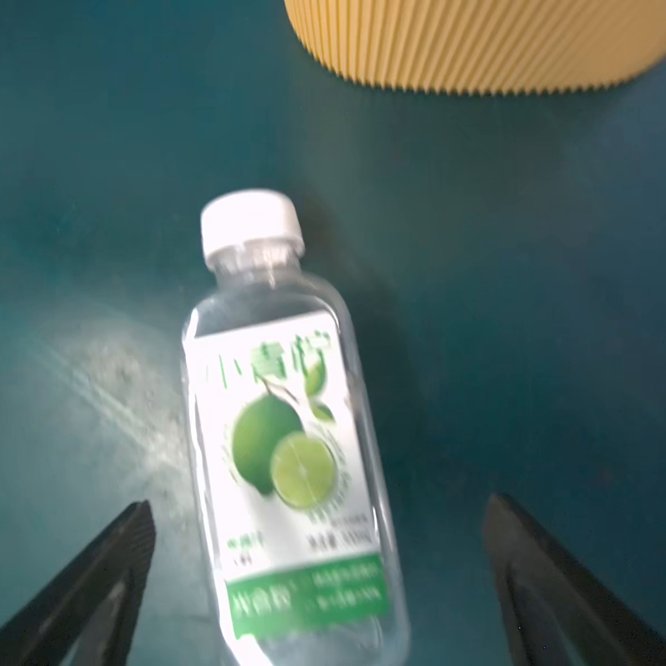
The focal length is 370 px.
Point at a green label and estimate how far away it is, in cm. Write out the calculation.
Pixel: (334, 593)
Endpoints: (231, 613), (385, 583)
Size in pixels = √((385 − 231)² + (613 − 583)²) = 157 px
Real size ≈ 4.7 cm
Distance from the camera = focal length × real size ÷ size in pixels = 370 × 4.7 ÷ 157 = 11.1 cm
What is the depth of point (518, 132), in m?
0.18
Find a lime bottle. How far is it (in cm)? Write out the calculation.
Pixel: (287, 463)
Endpoints: (191, 448), (371, 420)
Size in pixels = √((371 − 191)² + (448 − 420)²) = 182 px
Real size ≈ 6.0 cm
Distance from the camera = focal length × real size ÷ size in pixels = 370 × 6.0 ÷ 182 = 12.2 cm
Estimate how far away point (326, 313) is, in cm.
12.7
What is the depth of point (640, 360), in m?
0.16
